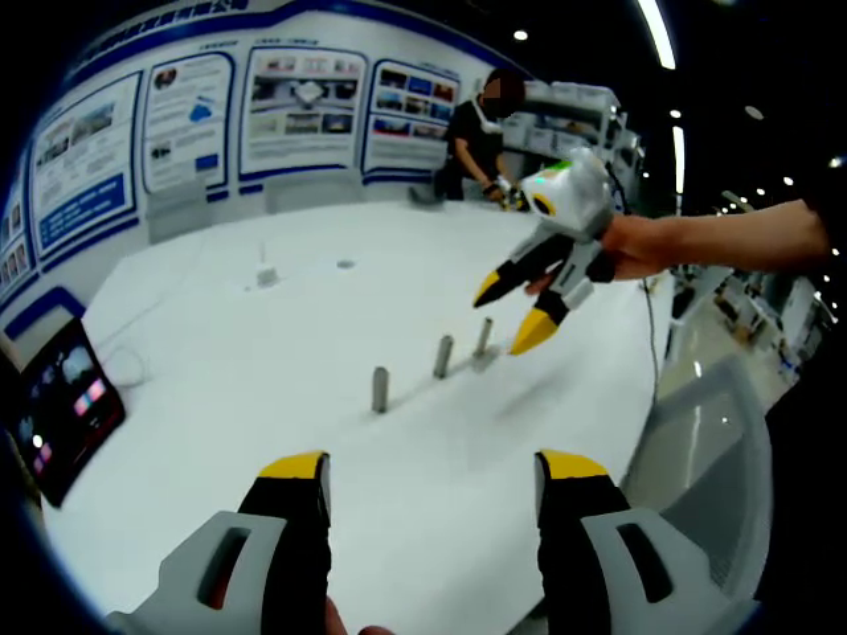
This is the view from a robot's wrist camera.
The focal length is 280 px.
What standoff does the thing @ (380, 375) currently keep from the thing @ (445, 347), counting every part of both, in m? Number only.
0.076
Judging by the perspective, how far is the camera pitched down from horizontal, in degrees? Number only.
33
